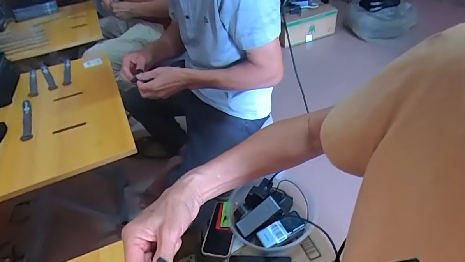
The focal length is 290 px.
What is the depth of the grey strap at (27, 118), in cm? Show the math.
Edge pixels: (28, 100), (26, 141)
Real size: about 11.0 cm
Size in pixels = sqrt((28 - 26)^2 + (141 - 100)^2) = 41 px
Distance from the camera = focal length * real size / size in pixels = 290 * 11.0 / 41 = 77.8 cm
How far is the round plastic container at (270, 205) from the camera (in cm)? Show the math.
Edge pixels: (226, 212), (315, 212)
Real size: about 24.5 cm
Size in pixels = 315 - 226 = 89 px
Distance from the camera = focal length * real size / size in pixels = 290 * 24.5 / 89 = 79.8 cm
